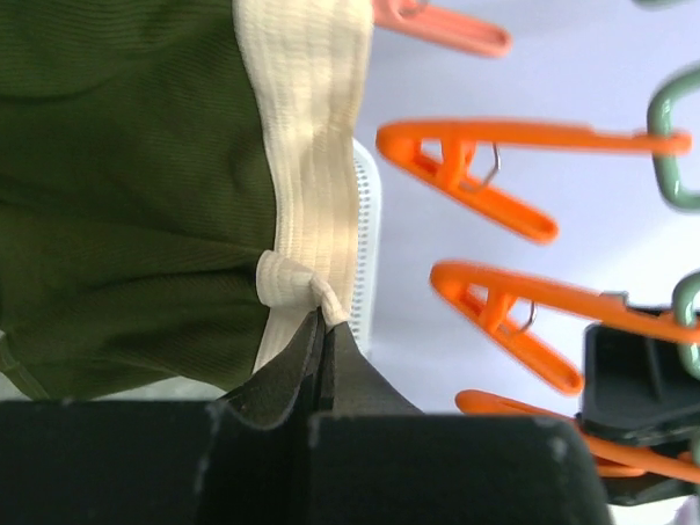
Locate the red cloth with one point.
I can't see the red cloth here.

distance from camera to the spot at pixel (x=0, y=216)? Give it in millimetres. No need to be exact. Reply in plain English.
I'd estimate 166 millimetres.

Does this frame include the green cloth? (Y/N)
Y.

